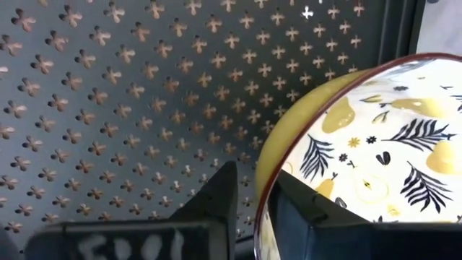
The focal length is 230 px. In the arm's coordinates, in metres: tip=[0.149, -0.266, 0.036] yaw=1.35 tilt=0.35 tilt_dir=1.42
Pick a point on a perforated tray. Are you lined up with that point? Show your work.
Perforated tray: at (131, 108)
Spot straight below the gripper: (233, 150)
Offset right in the image ≈ -0.051 m
Offset up in the image ≈ 0.028 m
Image right, in the arm's axes = (cos(yaw), sin(yaw)) = (cos(1.35), sin(1.35)) = (0.219, 0.976)
Image up, in the arm's axes = (-sin(yaw), cos(yaw)) = (-0.976, 0.219)
Move = offset right × image right + offset up × image up = -0.051 × (0.219, 0.976) + 0.028 × (-0.976, 0.219) = (-0.038, -0.044) m
New position = tip + move = (0.149, -0.266) + (-0.038, -0.044) = (0.111, -0.310) m
Length of the move = √((-0.038)² + (-0.044)²) = 0.058 m
Lined up (within 0.02 m)? 0.058 ≥ 0.02, so no
